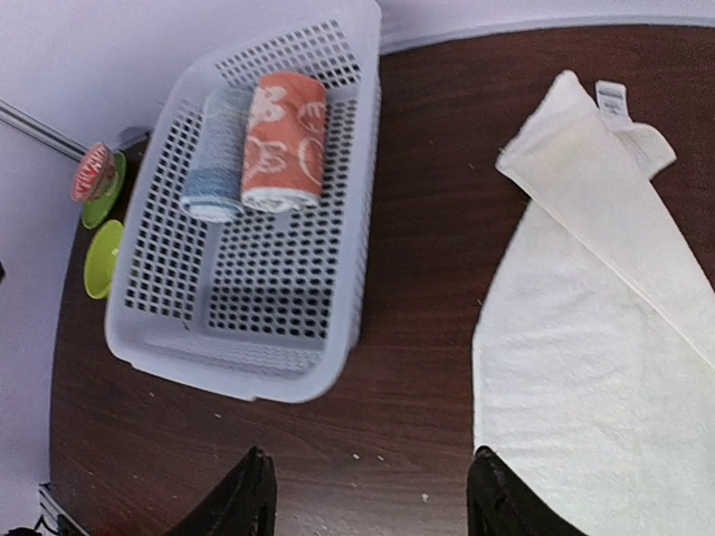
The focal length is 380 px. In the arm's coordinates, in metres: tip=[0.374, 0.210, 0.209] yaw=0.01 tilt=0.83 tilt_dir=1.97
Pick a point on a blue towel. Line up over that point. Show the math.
Blue towel: at (212, 189)
Spot straight below the gripper: (471, 417)
Gap right in the image ≈ -0.217 m
Gap up in the image ≈ 0.212 m
Image right, in the arm's axes = (cos(yaw), sin(yaw)) = (cos(0.01), sin(0.01)) = (1.000, 0.010)
Image up, in the arm's axes = (-sin(yaw), cos(yaw)) = (-0.010, 1.000)
Move = gap right × image right + gap up × image up = -0.217 × (1.000, 0.010) + 0.212 × (-0.010, 1.000) = (-0.219, 0.210) m
Goal = tip + move = (0.374, 0.210) + (-0.219, 0.210) = (0.155, 0.420) m
Length of the move = √((-0.219)² + 0.210²) = 0.303 m
Already lined up (within 0.02 m)? 0.303 ≥ 0.02, so no
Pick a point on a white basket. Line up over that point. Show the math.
White basket: at (241, 309)
Spot straight below the gripper: (471, 417)
Gap right in the image ≈ -0.216 m
Gap up in the image ≈ 0.104 m
Image right, in the arm's axes = (cos(yaw), sin(yaw)) = (cos(0.01), sin(0.01)) = (1.000, 0.010)
Image up, in the arm's axes = (-sin(yaw), cos(yaw)) = (-0.010, 1.000)
Move = gap right × image right + gap up × image up = -0.216 × (1.000, 0.010) + 0.104 × (-0.010, 1.000) = (-0.217, 0.102) m
Goal = tip + move = (0.374, 0.210) + (-0.217, 0.102) = (0.157, 0.312) m
Length of the move = √((-0.217)² + 0.102²) = 0.240 m
Already lined up (within 0.02 m)? 0.240 ≥ 0.02, so no
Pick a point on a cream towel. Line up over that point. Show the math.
Cream towel: at (594, 351)
Spot straight below the gripper: (471, 417)
Gap right in the image ≈ 0.098 m
Gap up in the image ≈ 0.040 m
Image right, in the arm's axes = (cos(yaw), sin(yaw)) = (cos(0.01), sin(0.01)) = (1.000, 0.010)
Image up, in the arm's axes = (-sin(yaw), cos(yaw)) = (-0.010, 1.000)
Move = gap right × image right + gap up × image up = 0.098 × (1.000, 0.010) + 0.040 × (-0.010, 1.000) = (0.098, 0.041) m
Goal = tip + move = (0.374, 0.210) + (0.098, 0.041) = (0.472, 0.251) m
Length of the move = √(0.098² + 0.041²) = 0.106 m
Already lined up (within 0.02 m)? 0.106 ≥ 0.02, so no
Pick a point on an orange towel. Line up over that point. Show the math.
Orange towel: at (284, 150)
Spot straight below the gripper: (471, 417)
Gap right in the image ≈ -0.136 m
Gap up in the image ≈ 0.233 m
Image right, in the arm's axes = (cos(yaw), sin(yaw)) = (cos(0.01), sin(0.01)) = (1.000, 0.010)
Image up, in the arm's axes = (-sin(yaw), cos(yaw)) = (-0.010, 1.000)
Move = gap right × image right + gap up × image up = -0.136 × (1.000, 0.010) + 0.233 × (-0.010, 1.000) = (-0.138, 0.232) m
Goal = tip + move = (0.374, 0.210) + (-0.138, 0.232) = (0.236, 0.442) m
Length of the move = √((-0.138)² + 0.232²) = 0.270 m
Already lined up (within 0.02 m)? 0.270 ≥ 0.02, so no
